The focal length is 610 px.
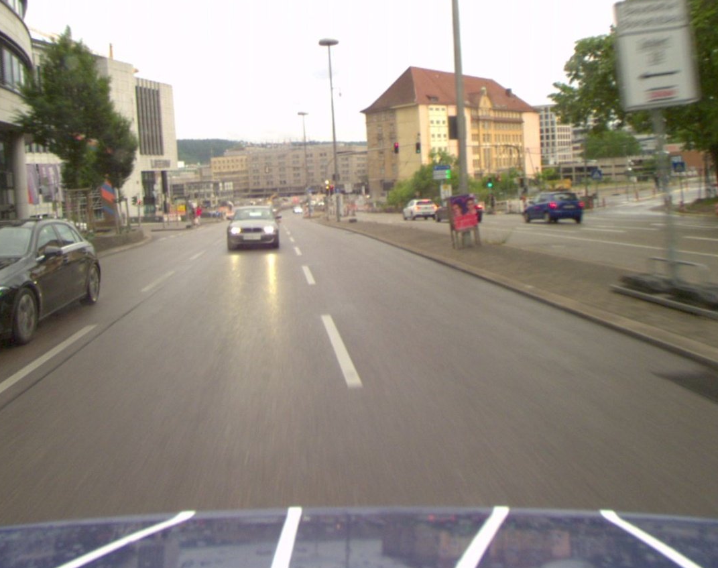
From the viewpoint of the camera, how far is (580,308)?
8319mm

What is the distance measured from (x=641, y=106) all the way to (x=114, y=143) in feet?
89.9

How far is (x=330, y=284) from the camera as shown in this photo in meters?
11.8

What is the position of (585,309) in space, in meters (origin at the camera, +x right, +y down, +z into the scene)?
(2.84, 0.28, 8.35)

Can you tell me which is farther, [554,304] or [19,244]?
[554,304]

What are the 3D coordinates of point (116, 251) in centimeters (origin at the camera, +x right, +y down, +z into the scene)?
(-820, -105, 1960)

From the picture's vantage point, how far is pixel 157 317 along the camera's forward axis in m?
8.79

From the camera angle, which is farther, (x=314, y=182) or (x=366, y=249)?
(x=314, y=182)

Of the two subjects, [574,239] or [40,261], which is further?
[574,239]

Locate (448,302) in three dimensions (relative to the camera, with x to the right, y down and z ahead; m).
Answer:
(1.28, 0.24, 9.68)

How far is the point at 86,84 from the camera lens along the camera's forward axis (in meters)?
18.4

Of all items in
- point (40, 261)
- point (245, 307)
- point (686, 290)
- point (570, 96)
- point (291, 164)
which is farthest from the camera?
point (291, 164)

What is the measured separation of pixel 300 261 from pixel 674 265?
8.41 metres

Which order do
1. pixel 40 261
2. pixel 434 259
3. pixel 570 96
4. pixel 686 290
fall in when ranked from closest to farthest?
pixel 40 261
pixel 686 290
pixel 434 259
pixel 570 96

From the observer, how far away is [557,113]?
128 feet

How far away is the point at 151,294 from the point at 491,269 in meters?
6.59

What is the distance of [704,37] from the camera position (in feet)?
80.9

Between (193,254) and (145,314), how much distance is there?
10.5 metres

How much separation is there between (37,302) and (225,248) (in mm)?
13882

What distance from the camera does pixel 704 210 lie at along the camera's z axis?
34959 mm

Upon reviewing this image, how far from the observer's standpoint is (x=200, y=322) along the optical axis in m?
8.41

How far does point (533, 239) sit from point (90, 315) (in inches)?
553

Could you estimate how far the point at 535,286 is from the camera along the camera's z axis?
10157mm
